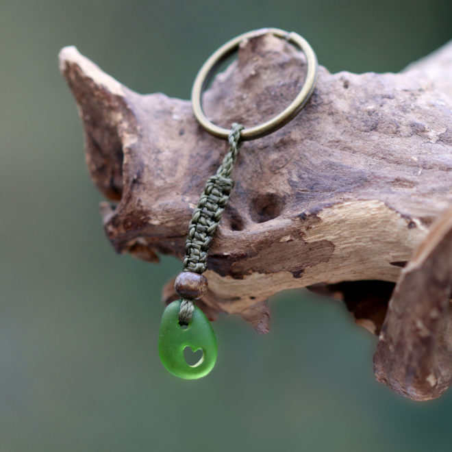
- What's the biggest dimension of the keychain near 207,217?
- roughly 8.1 centimetres
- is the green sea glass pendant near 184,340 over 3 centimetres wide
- no
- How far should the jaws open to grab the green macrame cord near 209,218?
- roughly 0.6 centimetres
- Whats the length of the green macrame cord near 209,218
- roughly 4.6 centimetres
